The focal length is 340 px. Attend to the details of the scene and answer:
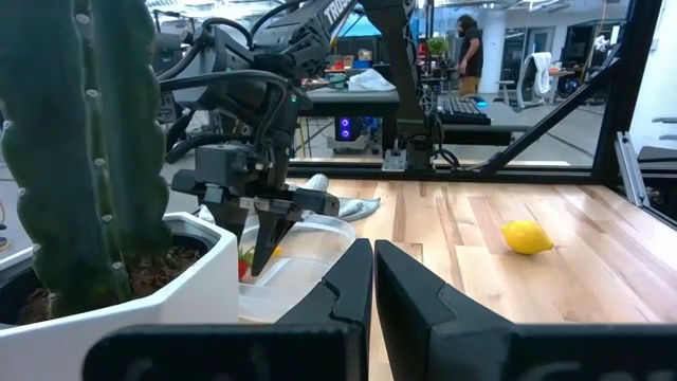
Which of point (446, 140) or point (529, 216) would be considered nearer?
point (529, 216)

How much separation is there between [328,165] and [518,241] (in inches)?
20.77

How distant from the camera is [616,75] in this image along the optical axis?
0.684 metres

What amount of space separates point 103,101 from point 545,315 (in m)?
0.424

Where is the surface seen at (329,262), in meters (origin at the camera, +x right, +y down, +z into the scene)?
(-0.016, 0.093, 0.462)

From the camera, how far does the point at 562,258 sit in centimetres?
47.0

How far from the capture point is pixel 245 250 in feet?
1.375

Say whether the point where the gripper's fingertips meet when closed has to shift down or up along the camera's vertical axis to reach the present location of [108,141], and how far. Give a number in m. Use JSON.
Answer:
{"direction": "up", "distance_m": 0.048}

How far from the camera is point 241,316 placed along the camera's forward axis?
0.336 m

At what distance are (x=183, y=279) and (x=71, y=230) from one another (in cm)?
6.0

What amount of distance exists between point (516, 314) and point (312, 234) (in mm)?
299

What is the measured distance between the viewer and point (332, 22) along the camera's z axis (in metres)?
0.399

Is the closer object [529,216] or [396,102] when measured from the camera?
[529,216]

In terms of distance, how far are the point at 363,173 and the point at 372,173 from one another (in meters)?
0.023

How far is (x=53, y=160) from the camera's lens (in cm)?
15.5

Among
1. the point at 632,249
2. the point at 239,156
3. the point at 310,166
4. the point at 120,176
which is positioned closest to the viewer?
the point at 120,176

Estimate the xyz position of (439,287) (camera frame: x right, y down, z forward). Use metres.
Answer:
(0.021, 0.020, 0.072)

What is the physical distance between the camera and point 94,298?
7.03 inches

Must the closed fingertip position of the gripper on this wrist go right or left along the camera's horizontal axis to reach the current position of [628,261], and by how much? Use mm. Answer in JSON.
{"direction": "right", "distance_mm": 380}

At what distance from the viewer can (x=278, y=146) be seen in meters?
0.362

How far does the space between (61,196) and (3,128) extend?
35 mm

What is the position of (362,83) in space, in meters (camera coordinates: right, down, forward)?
(0.086, -0.461, 1.423)

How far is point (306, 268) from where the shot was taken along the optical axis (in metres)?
0.453

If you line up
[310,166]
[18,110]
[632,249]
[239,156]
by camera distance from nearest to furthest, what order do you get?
[18,110], [239,156], [632,249], [310,166]

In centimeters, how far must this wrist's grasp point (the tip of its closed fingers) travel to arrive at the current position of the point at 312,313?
5.1

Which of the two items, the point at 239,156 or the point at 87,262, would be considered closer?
the point at 87,262

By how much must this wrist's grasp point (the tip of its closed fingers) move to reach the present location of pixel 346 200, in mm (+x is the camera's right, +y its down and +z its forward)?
(-1, -6, 565)
